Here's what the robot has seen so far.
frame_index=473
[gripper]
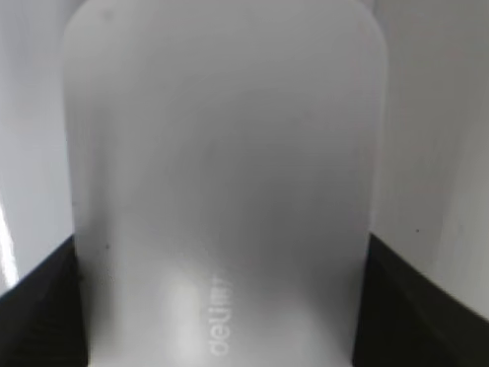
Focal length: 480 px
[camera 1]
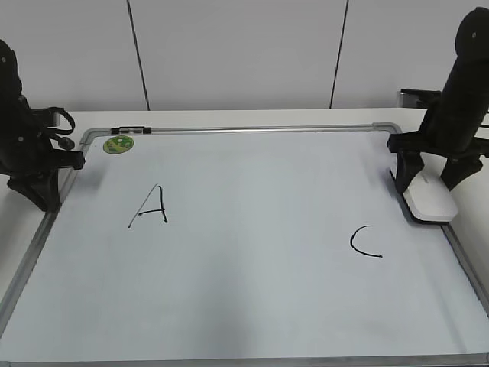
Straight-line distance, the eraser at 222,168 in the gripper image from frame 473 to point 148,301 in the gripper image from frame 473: 0.03 m.
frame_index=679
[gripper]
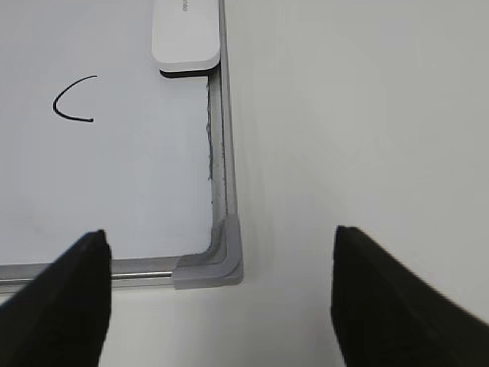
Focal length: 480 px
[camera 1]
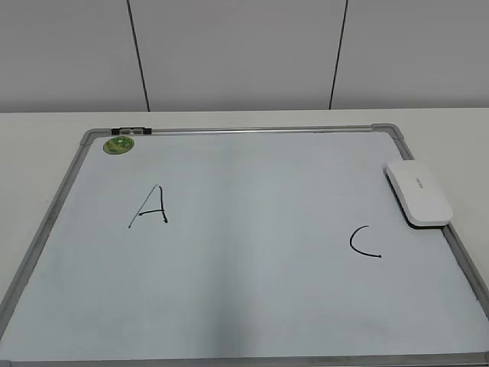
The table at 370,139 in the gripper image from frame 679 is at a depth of 0.41 m.
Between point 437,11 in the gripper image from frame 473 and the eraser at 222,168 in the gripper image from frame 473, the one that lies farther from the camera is point 437,11 in the gripper image from frame 473.
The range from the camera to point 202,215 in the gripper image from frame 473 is 0.10 m.
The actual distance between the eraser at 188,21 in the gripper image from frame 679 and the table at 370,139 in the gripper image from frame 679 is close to 0.20 m.
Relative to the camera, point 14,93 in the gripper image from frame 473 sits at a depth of 0.14 m.
